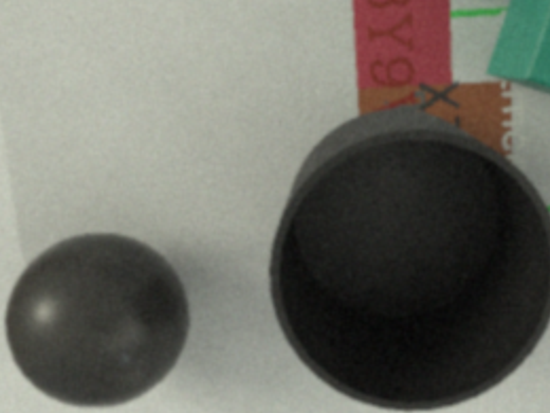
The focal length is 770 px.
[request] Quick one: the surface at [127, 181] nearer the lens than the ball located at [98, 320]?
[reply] No
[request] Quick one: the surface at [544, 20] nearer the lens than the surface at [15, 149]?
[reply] Yes
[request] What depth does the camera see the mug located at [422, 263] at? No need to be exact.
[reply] 0.32 metres
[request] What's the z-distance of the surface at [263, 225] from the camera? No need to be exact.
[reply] 0.32 metres
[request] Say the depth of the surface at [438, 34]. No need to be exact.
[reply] 0.30 metres
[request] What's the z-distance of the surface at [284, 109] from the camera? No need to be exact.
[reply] 0.31 metres
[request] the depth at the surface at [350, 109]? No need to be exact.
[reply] 0.31 metres
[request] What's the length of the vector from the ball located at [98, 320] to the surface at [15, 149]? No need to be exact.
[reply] 0.10 metres
